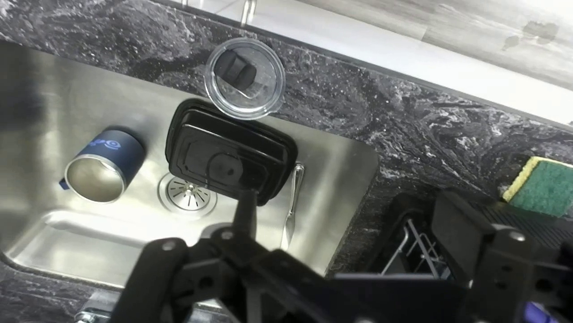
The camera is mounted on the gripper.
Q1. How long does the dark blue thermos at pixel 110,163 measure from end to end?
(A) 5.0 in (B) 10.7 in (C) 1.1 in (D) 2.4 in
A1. A

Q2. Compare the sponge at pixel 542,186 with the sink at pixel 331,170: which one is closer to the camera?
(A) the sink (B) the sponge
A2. B

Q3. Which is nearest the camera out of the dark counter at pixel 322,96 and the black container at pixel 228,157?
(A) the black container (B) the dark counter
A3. B

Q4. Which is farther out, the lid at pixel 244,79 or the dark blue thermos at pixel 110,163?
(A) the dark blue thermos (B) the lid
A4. A

